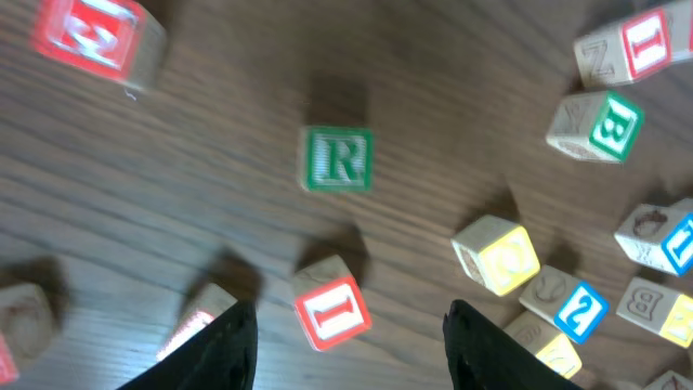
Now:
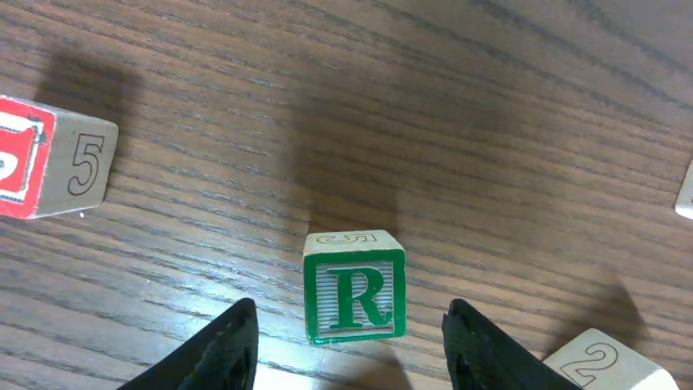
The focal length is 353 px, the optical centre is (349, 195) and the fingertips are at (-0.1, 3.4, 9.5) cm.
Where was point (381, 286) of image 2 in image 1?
[358, 152]
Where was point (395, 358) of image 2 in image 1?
[355, 226]
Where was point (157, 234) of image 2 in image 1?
[192, 119]
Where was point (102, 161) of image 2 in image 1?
[154, 54]
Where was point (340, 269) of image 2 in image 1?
[331, 139]
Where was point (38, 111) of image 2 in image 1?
[135, 6]
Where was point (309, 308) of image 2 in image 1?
[310, 164]
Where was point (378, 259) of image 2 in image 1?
[356, 135]
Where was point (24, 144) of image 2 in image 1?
[124, 29]
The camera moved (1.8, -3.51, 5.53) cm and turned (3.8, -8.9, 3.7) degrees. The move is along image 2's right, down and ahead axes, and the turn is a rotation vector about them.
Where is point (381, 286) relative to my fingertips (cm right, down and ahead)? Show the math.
Match in image 1: (358, 152)
Lens distortion: small
Corrected for the turn = (358, 152) rotated by (-3.8, 8.9, -3.7) degrees = (411, 173)
Shift in y = 173 - 286 = -113 px
Pixels from centre = 173 - 195 = -22 px
Depth = (focal length * move down - pixels from centre * move ahead) / shift = (353 * (-3.51) - (-22) * 5.53) / (-113) = (-1239.03 - (-121.66)) / (-113) = -1117.37 / (-113) = 9.9 cm
Right of the camera = (x - centre x) * depth / focal length = (381 - 349) * 9.9 / 353 = 0.9 cm
Down from the camera = (y - centre y) * depth / focal length = (286 - 195) * 9.9 / 353 = 2.6 cm
From the fingertips = (right, down, depth) - fingertips = (0.9, 2.6, 9.9) - (-0.1, 3.4, 9.5) = (1.0, -0.8, 0.4) cm
Would closing now pinch that exact spot? maybe
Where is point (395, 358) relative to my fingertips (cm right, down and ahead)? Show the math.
Match in image 1: (355, 226)
Lens distortion: small
Corrected for the turn = (355, 226) rotated by (-3.8, 8.9, -3.7) degrees = (414, 248)
Shift in y = 248 - 358 = -110 px
Pixels from centre = 248 - 195 = 53 px
Depth = (focal length * move down - pixels from centre * move ahead) / shift = (353 * (-3.51) - 53 * 5.53) / (-110) = (-1239.03 - 293.09) / (-110) = -1532.12 / (-110) = 13.9 cm
Right of the camera = (x - centre x) * depth / focal length = (395 - 349) * 13.9 / 353 = 1.8 cm
Down from the camera = (y - centre y) * depth / focal length = (358 - 195) * 13.9 / 353 = 6.4 cm
From the fingertips = (right, down, depth) - fingertips = (1.8, 6.4, 13.9) - (-0.1, 3.4, 9.5) = (1.9, 3.0, 4.4) cm
Would closing now pinch that exact spot? no
